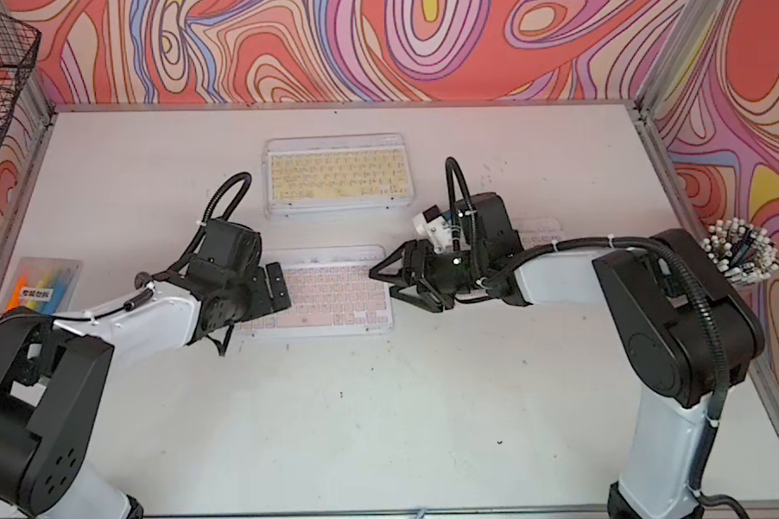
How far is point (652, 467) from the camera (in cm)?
61.7
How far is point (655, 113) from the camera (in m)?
1.256
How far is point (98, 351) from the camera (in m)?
0.476
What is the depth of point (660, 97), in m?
1.221
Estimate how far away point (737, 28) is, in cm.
102.3
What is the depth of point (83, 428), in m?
0.477
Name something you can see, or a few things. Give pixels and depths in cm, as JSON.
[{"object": "metal cup with pencils", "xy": [743, 250], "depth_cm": 84.4}]
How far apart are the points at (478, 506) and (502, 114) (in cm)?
71.2
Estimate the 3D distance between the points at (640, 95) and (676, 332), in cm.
84.7
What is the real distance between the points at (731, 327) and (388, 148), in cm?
67.0
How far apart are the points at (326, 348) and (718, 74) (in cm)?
78.7
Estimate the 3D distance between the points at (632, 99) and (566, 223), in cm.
37.2
